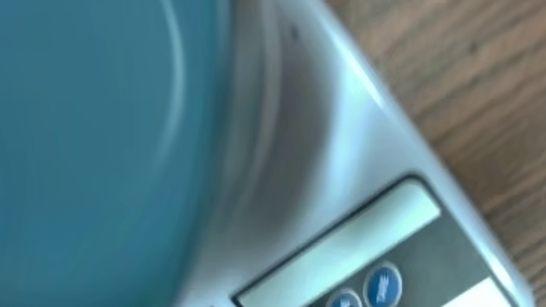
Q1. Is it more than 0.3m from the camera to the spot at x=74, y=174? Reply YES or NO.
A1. NO

